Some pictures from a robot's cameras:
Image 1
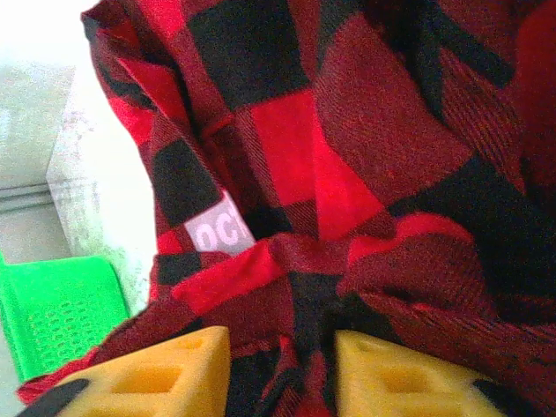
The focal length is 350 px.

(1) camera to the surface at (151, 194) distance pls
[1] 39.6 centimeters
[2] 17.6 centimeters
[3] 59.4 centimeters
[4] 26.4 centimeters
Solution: 4
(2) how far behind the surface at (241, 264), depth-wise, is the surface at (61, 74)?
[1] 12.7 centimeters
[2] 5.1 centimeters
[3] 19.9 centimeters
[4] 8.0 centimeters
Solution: 3
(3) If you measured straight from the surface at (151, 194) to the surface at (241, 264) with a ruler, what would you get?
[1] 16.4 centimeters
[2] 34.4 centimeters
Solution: 1
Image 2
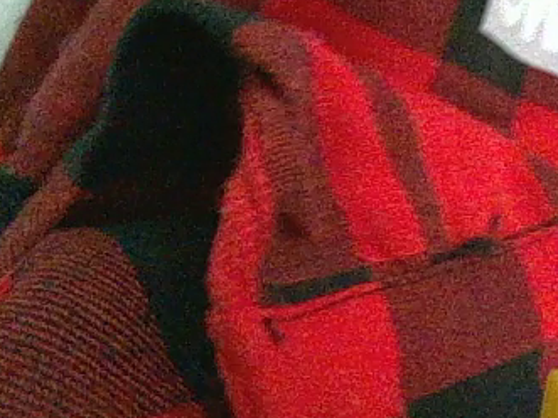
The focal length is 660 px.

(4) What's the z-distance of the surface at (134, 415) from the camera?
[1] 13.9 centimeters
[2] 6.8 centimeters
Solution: 2
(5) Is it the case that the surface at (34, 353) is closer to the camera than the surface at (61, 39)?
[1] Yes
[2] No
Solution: 1
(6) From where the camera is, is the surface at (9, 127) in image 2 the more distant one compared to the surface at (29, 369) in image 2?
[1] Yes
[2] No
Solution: 1
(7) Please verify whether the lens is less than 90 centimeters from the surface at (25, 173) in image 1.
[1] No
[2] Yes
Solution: 2
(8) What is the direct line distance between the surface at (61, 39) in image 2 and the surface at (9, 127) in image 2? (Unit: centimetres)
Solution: 1.7 centimeters
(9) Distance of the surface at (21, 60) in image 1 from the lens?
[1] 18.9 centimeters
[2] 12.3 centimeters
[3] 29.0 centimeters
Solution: 3
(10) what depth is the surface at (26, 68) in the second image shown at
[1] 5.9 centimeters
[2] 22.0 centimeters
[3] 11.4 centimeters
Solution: 3
